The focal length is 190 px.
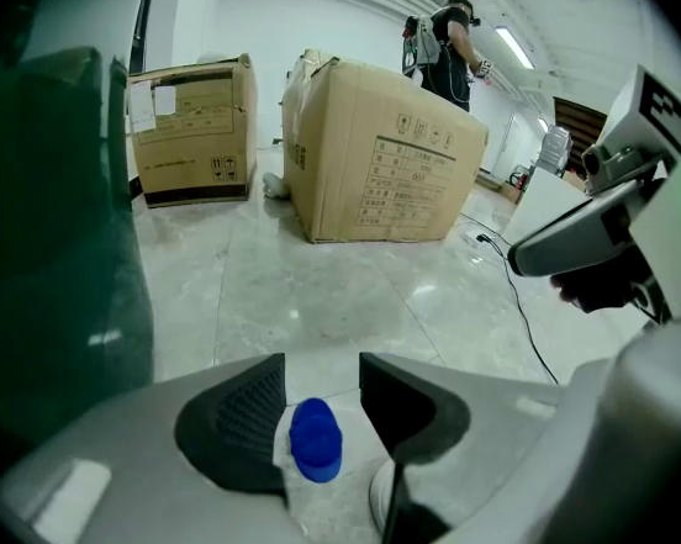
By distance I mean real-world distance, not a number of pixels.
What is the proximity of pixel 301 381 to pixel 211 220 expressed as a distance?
56.0cm

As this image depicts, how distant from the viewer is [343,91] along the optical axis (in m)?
0.272

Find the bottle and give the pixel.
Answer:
(316, 439)

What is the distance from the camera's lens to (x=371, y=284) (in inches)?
17.24

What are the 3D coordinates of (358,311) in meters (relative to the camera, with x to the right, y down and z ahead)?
(0.036, 0.079, 0.372)

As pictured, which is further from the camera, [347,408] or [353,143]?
[353,143]

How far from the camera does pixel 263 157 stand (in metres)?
1.407

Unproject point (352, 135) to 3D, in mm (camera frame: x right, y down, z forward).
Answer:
(31, -288, 338)

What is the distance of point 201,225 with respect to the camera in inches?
19.04

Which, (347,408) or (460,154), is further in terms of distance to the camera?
(460,154)

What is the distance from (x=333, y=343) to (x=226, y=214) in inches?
21.94

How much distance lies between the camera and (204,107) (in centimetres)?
37.3

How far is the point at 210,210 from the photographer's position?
0.557m

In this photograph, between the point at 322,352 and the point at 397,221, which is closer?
the point at 322,352

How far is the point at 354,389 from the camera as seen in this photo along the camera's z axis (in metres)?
0.259

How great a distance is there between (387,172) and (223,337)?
1.638 ft

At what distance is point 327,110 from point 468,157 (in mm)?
444

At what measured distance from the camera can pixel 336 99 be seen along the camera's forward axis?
27.9cm
